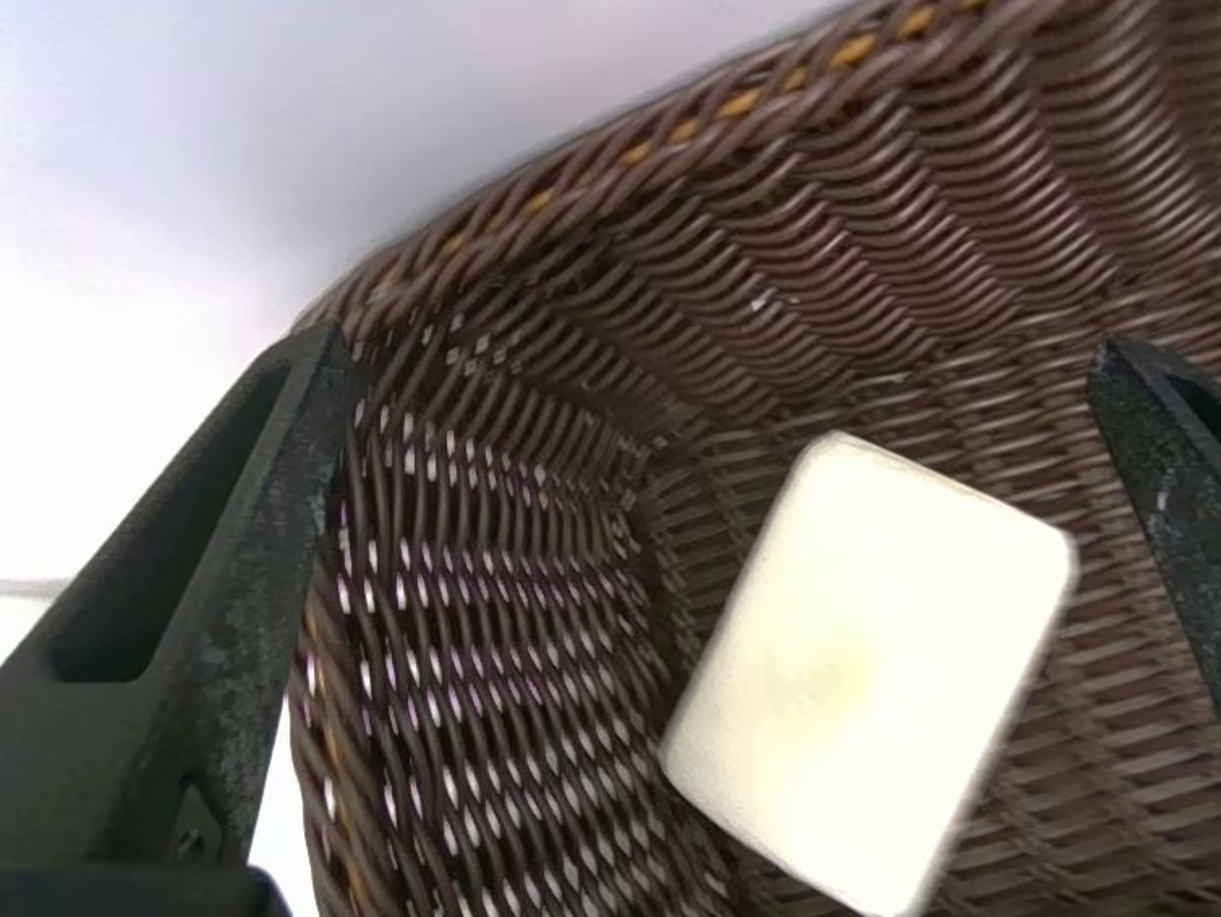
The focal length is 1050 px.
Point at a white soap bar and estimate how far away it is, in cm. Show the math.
Pixel: (872, 656)
Edge pixels: (776, 861), (953, 482)
Span in pixels = √((953 - 776)² + (861 - 482)²) = 418 px
Real span ≈ 8.5 cm
Distance from the camera = focal length × real span / span in pixels = 1050 × 8.5 / 418 = 21.4 cm
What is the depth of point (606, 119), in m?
0.210
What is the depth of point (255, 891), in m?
0.062
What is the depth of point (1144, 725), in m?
0.220
